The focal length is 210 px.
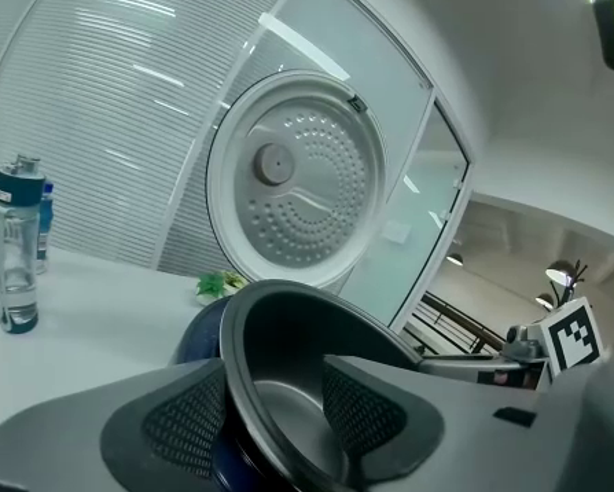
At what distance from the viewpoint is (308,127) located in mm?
221

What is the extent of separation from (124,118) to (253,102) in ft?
2.661

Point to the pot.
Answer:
(293, 355)

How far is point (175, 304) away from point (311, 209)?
1.358 ft

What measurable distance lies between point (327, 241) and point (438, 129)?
1.846 meters

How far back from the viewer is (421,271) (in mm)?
1864

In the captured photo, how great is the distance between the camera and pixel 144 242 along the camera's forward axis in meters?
0.720

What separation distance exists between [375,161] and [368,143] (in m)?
0.029

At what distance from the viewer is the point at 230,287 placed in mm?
588

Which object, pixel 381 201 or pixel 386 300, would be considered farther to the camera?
pixel 386 300

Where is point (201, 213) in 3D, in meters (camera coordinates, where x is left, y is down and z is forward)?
(0.449, -0.143, 0.814)

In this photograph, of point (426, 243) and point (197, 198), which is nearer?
point (197, 198)

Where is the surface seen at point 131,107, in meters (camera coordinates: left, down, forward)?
(0.638, -0.541, 0.539)

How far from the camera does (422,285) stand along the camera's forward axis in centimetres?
186.2

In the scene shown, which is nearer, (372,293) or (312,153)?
(312,153)

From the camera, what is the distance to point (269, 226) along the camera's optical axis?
9.08 inches

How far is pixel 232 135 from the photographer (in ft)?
0.551

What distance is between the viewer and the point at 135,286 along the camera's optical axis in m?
0.403
